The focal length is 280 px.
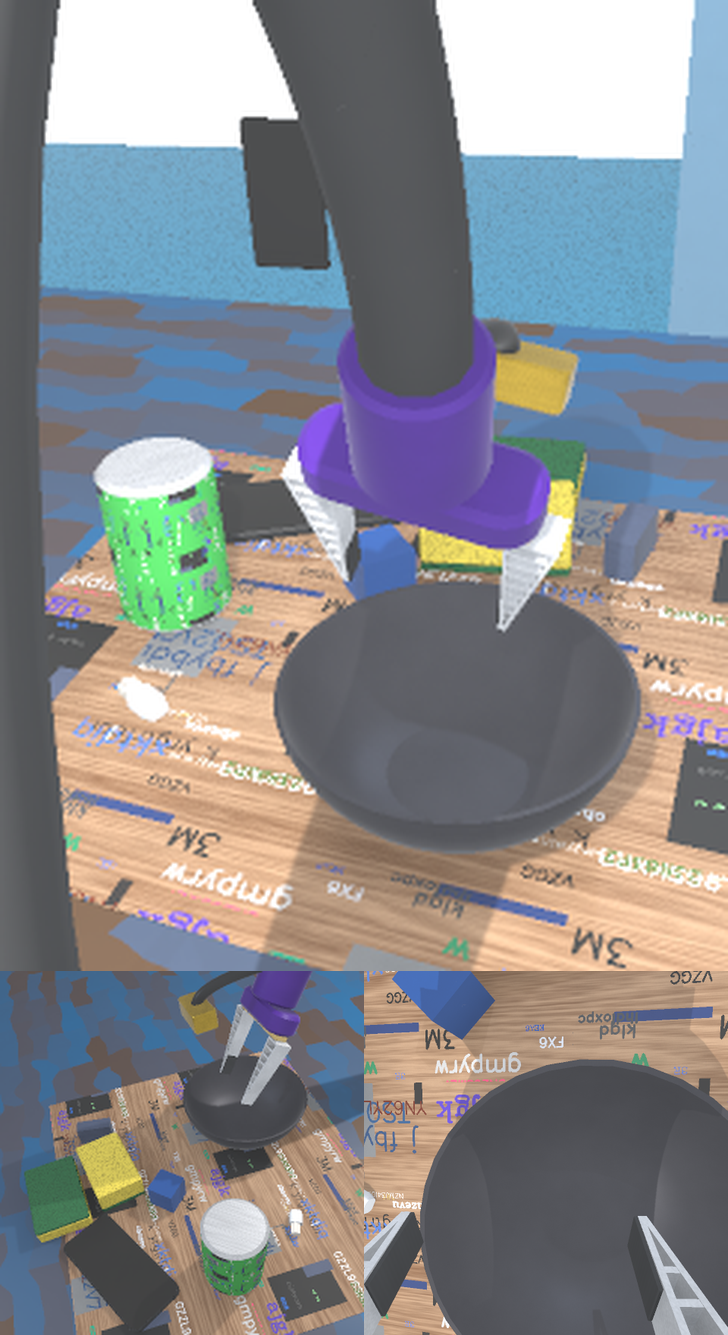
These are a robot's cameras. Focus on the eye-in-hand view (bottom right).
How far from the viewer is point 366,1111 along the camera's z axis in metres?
0.233

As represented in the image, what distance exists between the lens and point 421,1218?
0.158 meters

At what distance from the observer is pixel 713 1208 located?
0.527ft

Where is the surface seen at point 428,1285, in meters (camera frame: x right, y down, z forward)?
(-0.098, 0.111, 0.236)

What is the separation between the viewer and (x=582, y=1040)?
7.63 inches

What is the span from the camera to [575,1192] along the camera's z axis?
0.657ft

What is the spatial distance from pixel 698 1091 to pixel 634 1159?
0.072 metres

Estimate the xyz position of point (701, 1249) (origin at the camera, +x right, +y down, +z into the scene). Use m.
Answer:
(0.096, 0.059, 0.168)

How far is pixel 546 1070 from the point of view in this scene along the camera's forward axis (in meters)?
0.137

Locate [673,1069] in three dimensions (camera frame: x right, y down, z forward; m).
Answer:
(0.086, -0.056, 0.184)

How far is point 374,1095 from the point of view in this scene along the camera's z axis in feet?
0.755

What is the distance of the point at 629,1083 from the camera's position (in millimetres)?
144

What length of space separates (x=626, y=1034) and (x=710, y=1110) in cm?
8.8

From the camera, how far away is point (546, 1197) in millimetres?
205

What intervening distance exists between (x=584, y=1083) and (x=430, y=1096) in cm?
13.1

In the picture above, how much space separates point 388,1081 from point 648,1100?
0.654 feet
